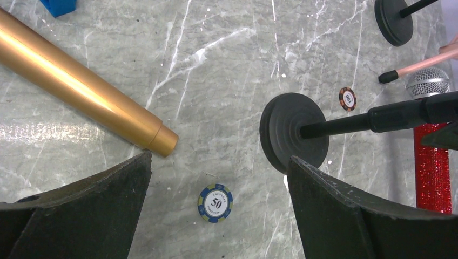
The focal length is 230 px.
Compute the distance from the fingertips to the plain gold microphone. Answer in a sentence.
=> The Euclidean distance from the gripper fingertips to the plain gold microphone is 4.9 inches.
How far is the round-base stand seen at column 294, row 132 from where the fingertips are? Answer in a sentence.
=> The distance from the fingertips to the round-base stand is 6.5 inches.
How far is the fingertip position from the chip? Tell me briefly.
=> The chip lies roughly 4.4 inches from the fingertips.
